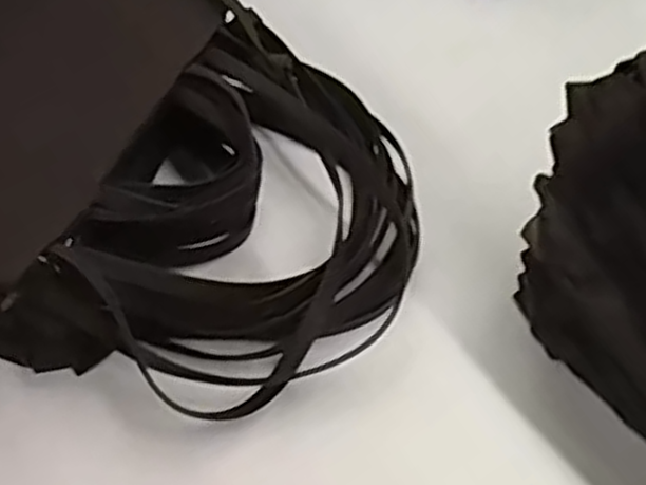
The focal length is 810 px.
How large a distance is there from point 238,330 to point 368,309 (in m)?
0.108

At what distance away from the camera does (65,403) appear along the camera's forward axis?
61.2 centimetres

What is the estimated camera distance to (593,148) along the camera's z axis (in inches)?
21.64

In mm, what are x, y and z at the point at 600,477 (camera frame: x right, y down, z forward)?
(227, 192, 729)

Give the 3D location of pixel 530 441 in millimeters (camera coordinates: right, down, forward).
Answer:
(171, 164, 727)

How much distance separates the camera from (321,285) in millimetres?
646

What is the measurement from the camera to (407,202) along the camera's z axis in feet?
2.292

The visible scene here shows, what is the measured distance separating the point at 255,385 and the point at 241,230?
136 millimetres

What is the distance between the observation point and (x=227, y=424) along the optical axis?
0.606m

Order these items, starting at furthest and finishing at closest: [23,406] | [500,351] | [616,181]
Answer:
[500,351]
[23,406]
[616,181]

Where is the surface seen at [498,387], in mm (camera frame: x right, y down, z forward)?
(146, 120, 725)

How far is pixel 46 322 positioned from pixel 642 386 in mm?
403

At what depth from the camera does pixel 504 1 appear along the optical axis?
38.51 inches

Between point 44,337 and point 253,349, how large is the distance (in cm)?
16.0

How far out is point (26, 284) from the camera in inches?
21.52

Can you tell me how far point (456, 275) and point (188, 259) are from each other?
0.228 metres

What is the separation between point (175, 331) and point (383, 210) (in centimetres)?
20.3

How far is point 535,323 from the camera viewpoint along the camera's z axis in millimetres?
637

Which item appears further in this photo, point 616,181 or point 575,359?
point 575,359

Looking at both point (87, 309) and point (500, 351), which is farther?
point (500, 351)

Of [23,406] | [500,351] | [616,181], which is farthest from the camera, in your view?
[500,351]

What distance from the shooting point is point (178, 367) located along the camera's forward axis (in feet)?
1.948
